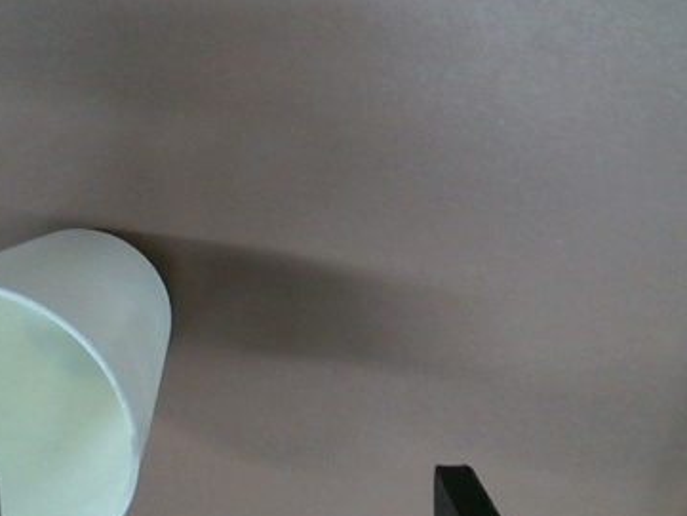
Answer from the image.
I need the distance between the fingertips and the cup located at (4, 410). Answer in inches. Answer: 3.5
